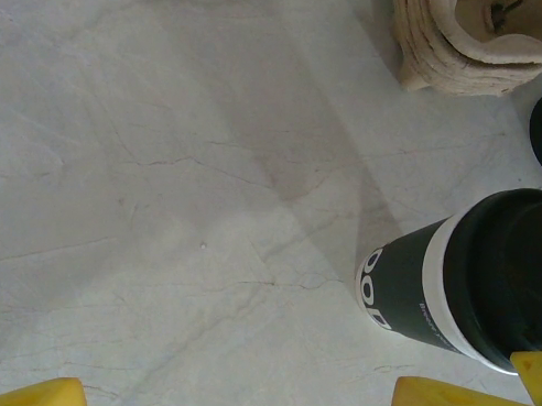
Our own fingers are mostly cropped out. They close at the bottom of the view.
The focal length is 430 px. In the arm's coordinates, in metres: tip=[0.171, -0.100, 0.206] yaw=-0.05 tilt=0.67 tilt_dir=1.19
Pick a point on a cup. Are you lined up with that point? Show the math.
Cup: at (489, 283)
Where the gripper would land if lowered straight down: (162, 344)
Gap right in the picture ~ 0.132 m
Gap up in the picture ~ 0.031 m
Picture right, in the arm's axes = (cos(yaw), sin(yaw)) = (cos(-0.05), sin(-0.05)) = (0.999, -0.050)
Picture up, in the arm's axes = (-sin(yaw), cos(yaw)) = (0.050, 0.999)
Move = gap right * picture right + gap up * picture up = 0.132 * (0.999, -0.050) + 0.031 * (0.050, 0.999) = (0.133, 0.024) m
New position = tip + move = (0.171, -0.100) + (0.133, 0.024) = (0.304, -0.076) m
Length of the move = sqrt(0.133**2 + 0.024**2) = 0.135 m
Lined up (within 0.02 m)? 0.135 >= 0.02, so no
